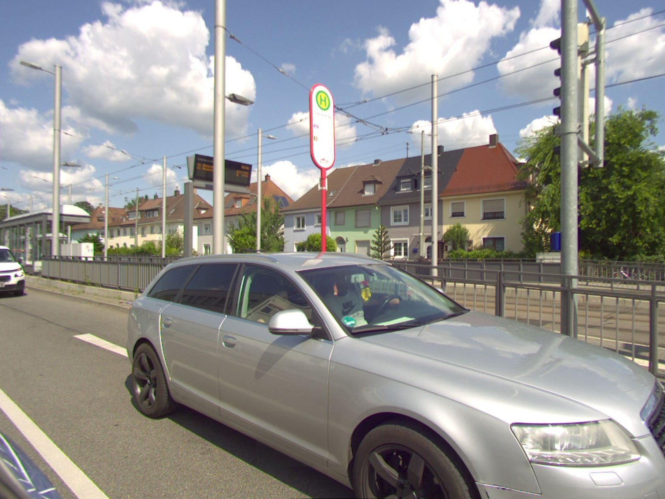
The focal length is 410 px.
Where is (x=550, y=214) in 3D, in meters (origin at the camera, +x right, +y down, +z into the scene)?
(12.78, -1.99, 24.05)

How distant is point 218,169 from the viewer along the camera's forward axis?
9.27m

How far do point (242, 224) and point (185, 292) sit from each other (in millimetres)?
41549

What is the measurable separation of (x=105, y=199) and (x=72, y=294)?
30.2 meters

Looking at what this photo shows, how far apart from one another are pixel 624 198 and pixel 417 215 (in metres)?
16.4

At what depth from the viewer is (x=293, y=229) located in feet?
149

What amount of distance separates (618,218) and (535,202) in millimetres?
4924

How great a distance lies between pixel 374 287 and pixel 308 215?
132 feet

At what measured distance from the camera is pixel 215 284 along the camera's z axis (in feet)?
12.7

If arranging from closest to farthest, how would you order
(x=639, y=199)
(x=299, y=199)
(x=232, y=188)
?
(x=232, y=188) → (x=639, y=199) → (x=299, y=199)

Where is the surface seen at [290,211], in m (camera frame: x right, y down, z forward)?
(-4.51, -4.04, 45.02)

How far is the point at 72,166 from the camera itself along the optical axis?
1793 cm

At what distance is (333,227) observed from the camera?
41.9 metres

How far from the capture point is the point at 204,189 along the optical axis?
10368mm

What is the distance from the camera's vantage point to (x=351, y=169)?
46.3 metres

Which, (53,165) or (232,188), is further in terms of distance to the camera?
(53,165)

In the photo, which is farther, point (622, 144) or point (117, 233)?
point (117, 233)

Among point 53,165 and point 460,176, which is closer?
point 53,165

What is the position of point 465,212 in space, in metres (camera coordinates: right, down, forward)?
(10.63, -2.85, 32.80)

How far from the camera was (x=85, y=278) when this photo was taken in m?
14.2

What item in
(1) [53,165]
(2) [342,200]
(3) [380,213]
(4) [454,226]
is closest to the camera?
(1) [53,165]

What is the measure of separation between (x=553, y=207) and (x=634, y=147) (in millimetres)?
5455

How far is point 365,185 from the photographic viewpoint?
133 feet
